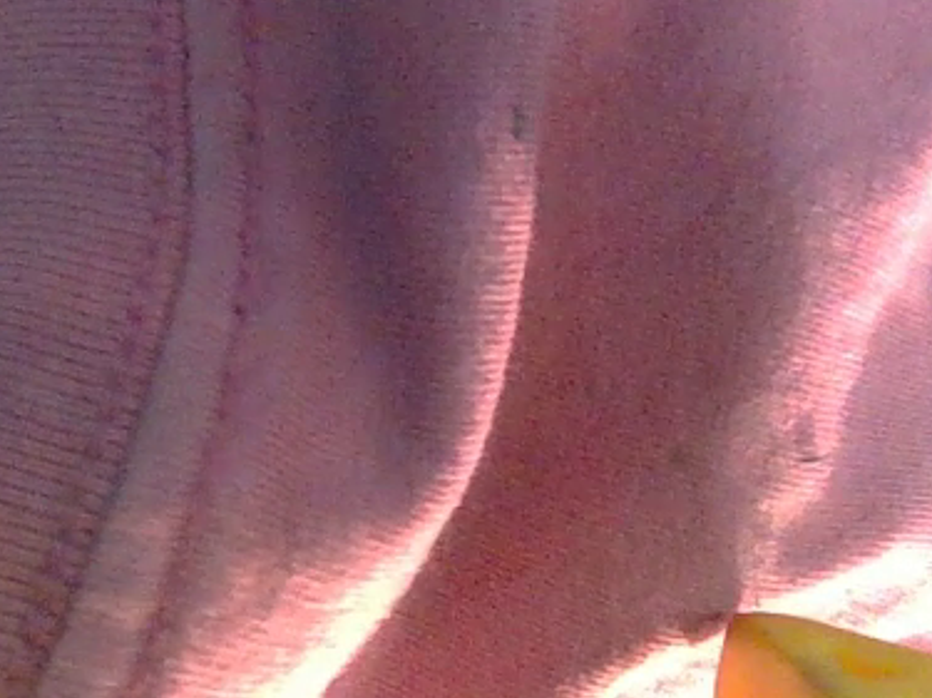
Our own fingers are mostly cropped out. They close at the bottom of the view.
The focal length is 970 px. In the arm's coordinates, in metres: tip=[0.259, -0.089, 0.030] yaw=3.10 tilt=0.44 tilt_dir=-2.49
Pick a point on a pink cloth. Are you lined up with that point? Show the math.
Pink cloth: pixel (396, 147)
Going straight down, the gripper lands at: (375, 659)
Offset right in the picture ≈ -0.002 m
Offset up in the picture ≈ 0.050 m
Picture right, in the arm's axes = (cos(yaw), sin(yaw)) = (cos(3.10), sin(3.10)) = (-0.999, 0.042)
Picture up, in the arm's axes = (-sin(yaw), cos(yaw)) = (-0.042, -0.999)
Move = offset right × picture right + offset up × picture up = -0.002 × (-0.999, 0.042) + 0.050 × (-0.042, -0.999) = (0.000, -0.050) m
Target = tip + move = (0.259, -0.089) + (0.000, -0.050) = (0.259, -0.139) m
Length of the move = √(0.000² + (-0.050)²) = 0.050 m
Lined up (within 0.02 m)? 0.050 ≥ 0.02, so no
